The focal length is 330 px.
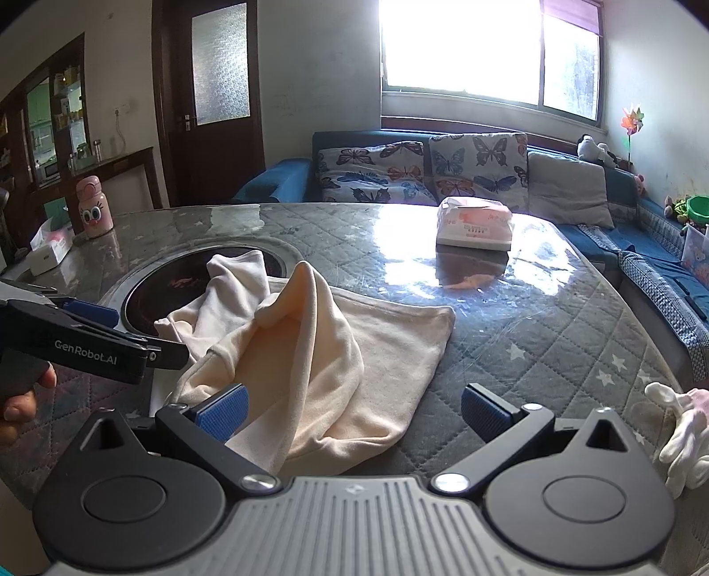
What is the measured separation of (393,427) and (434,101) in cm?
266.5

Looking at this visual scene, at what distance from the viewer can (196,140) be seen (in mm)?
2124

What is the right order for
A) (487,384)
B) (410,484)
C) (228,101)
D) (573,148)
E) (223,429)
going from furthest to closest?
1. (228,101)
2. (573,148)
3. (487,384)
4. (223,429)
5. (410,484)

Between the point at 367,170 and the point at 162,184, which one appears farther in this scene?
the point at 162,184

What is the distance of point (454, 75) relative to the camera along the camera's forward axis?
215.4 centimetres

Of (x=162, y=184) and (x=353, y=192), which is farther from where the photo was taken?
(x=162, y=184)

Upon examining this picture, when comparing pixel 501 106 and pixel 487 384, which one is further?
pixel 501 106

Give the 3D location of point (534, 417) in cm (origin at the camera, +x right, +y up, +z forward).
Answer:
(5.0, -3.1, 7.9)

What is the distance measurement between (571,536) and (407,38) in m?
3.016

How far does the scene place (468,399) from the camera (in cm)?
11.9

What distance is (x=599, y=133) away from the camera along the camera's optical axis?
6.741 feet

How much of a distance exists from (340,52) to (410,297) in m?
2.020

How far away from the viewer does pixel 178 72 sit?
1.831 m

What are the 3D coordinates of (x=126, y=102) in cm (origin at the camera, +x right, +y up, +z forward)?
(-182.1, 163.1, 174.1)

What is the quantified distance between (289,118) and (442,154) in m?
1.007

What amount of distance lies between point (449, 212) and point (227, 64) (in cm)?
252.3

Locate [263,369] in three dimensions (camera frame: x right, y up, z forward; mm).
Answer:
(-75, -50, 259)

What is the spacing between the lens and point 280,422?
0.686ft

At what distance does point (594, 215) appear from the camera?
1.581 meters

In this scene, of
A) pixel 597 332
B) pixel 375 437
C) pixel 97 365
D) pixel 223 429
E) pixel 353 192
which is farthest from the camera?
pixel 353 192

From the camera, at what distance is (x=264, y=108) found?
183.2 centimetres

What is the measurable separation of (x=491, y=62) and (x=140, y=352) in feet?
10.166

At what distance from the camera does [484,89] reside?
218.1cm
